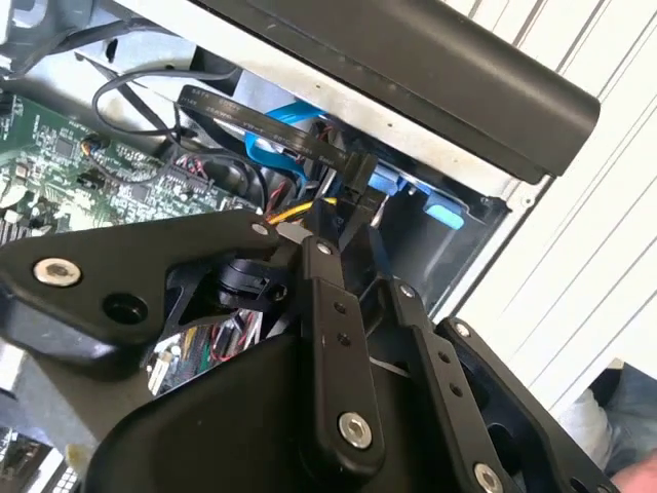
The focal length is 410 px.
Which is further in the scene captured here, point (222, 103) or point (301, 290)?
point (222, 103)

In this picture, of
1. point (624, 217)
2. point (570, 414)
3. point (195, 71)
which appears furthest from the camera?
point (570, 414)

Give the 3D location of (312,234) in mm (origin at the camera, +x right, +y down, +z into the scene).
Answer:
(-5, -4, 129)

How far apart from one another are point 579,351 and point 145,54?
44.8cm

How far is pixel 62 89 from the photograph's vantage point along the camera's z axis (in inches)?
11.33

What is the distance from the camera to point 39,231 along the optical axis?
0.301 metres

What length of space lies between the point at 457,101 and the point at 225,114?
3.10 inches

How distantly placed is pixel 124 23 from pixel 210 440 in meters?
0.195

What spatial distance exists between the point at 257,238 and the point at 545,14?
0.973 feet

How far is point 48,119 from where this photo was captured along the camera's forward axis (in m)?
0.285

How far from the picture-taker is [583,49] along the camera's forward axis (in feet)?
0.963

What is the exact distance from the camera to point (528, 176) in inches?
5.93

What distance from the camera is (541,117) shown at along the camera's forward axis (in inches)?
5.64

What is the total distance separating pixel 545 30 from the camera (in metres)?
0.288

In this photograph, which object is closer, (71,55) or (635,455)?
(71,55)

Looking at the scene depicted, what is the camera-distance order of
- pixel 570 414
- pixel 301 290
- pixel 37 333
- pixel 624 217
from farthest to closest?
1. pixel 570 414
2. pixel 624 217
3. pixel 301 290
4. pixel 37 333

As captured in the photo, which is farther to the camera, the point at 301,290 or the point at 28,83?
the point at 28,83

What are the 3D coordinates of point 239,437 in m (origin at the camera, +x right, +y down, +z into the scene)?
(-0.013, 0.029, 0.062)

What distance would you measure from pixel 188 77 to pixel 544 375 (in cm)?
42.4

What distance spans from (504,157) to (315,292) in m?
0.096

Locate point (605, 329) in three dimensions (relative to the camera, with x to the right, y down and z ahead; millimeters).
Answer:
(272, 82, 394)

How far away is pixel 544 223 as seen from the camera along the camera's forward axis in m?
0.348

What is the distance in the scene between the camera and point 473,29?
0.137 m
